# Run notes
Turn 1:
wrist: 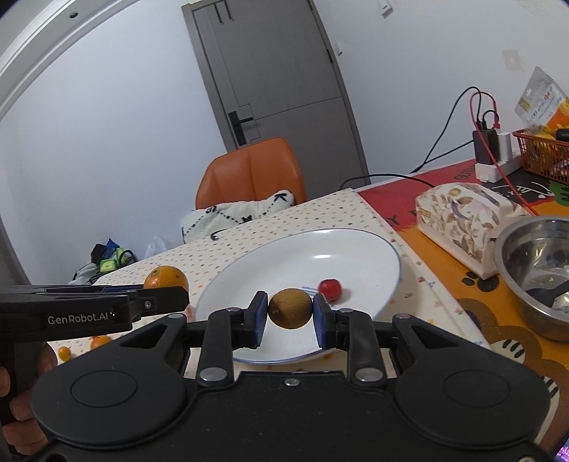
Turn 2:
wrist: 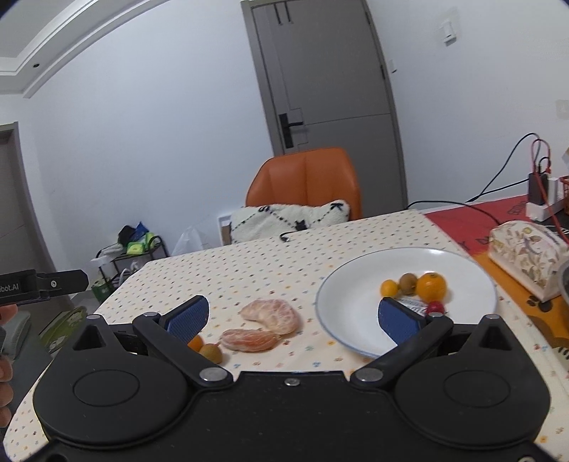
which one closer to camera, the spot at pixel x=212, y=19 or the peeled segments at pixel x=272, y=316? the peeled segments at pixel x=272, y=316
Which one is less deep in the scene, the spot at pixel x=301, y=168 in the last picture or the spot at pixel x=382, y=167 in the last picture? the spot at pixel x=301, y=168 in the last picture
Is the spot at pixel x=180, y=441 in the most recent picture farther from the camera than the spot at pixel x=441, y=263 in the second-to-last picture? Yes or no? no
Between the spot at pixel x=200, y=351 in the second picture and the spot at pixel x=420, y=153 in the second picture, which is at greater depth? the spot at pixel x=420, y=153 in the second picture
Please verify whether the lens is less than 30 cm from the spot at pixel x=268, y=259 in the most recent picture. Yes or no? no
